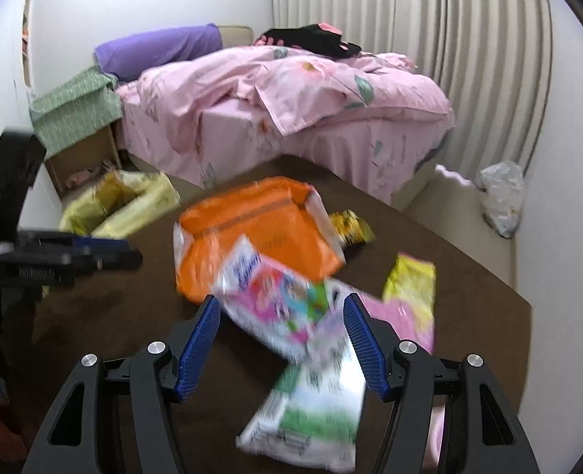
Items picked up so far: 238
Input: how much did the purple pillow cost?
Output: can't tell from the photo
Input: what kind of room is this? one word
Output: Bedroom
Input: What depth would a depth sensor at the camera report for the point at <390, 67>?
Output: 849mm
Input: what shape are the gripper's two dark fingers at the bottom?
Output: They're long and taper to narrower, blunt tips.
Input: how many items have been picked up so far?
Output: 238 items
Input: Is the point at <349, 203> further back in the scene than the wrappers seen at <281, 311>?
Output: Yes
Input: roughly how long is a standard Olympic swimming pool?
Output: An Olympic swimming pool is 50 metres long.
